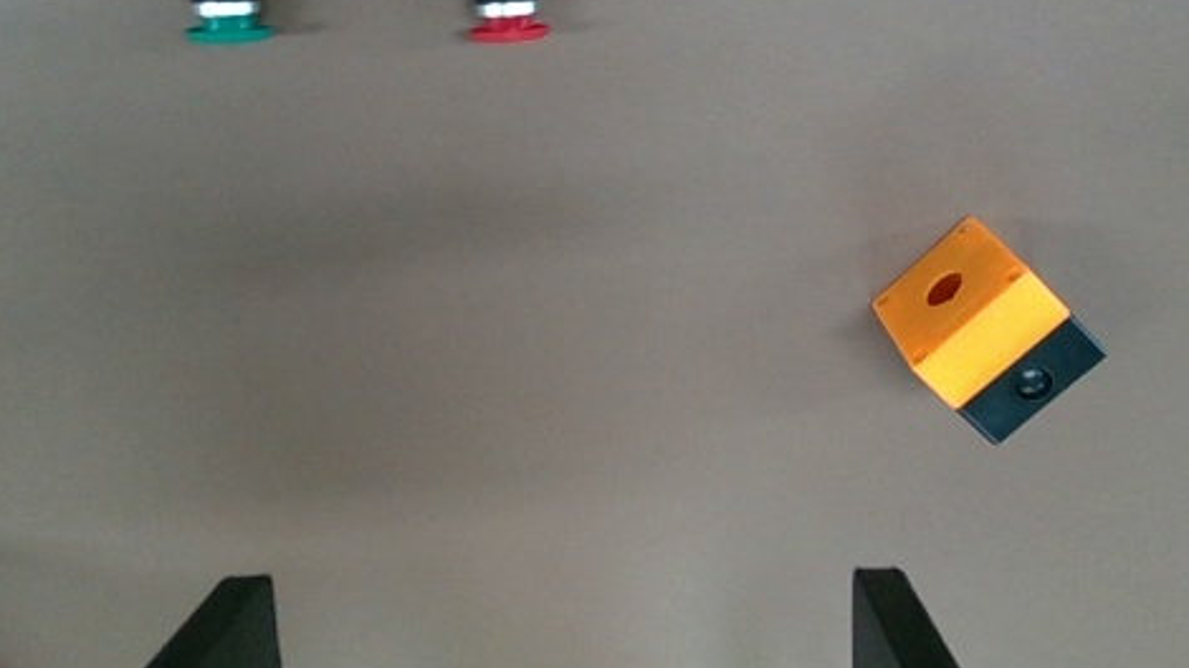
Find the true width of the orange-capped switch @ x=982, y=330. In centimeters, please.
In reality, the orange-capped switch @ x=982, y=330 is 9.3 cm wide.
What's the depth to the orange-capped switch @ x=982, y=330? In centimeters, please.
Relative to the camera, the orange-capped switch @ x=982, y=330 sits at a depth of 45.9 cm.
